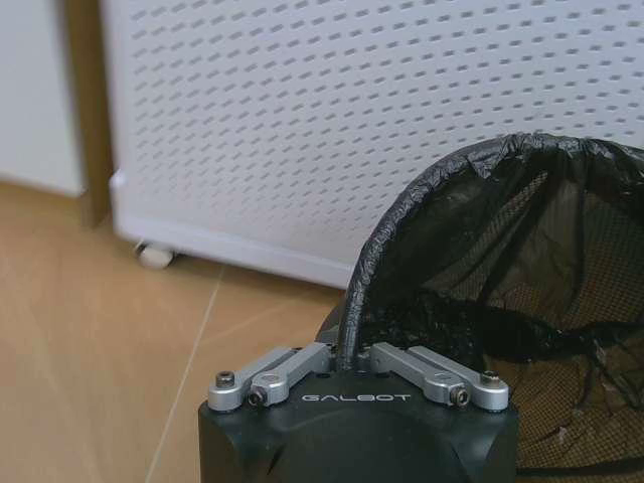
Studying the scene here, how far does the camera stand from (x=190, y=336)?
20.31 inches

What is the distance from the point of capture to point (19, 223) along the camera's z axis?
0.59 meters

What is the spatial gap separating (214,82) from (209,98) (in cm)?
2.2

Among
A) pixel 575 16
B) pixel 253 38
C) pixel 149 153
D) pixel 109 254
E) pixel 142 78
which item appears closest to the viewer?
pixel 575 16

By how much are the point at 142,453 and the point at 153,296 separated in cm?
21.4

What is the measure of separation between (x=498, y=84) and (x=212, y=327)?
1.470ft

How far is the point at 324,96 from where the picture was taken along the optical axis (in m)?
0.43

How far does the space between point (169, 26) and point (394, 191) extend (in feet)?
0.97

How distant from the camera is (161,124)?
1.610 ft

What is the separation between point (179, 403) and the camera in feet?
1.47

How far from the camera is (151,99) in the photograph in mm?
472

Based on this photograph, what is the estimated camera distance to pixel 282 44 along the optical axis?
40.6cm

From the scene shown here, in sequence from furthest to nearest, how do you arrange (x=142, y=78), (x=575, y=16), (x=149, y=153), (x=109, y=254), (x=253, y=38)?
(x=109, y=254) > (x=149, y=153) > (x=142, y=78) > (x=253, y=38) > (x=575, y=16)

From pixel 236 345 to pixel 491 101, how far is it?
41.9cm

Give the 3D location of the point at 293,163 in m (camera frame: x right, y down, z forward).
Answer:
(-0.037, -0.101, 0.485)

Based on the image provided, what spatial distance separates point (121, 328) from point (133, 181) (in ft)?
0.63

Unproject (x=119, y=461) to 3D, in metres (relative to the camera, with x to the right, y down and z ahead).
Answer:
(-0.202, 0.212, 0.389)

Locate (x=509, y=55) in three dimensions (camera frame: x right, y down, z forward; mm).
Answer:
(181, -185, 382)

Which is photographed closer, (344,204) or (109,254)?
(344,204)

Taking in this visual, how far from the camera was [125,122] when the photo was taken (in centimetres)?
48.9

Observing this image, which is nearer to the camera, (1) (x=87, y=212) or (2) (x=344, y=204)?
(2) (x=344, y=204)

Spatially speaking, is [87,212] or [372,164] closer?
[372,164]

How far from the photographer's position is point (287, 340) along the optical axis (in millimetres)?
550
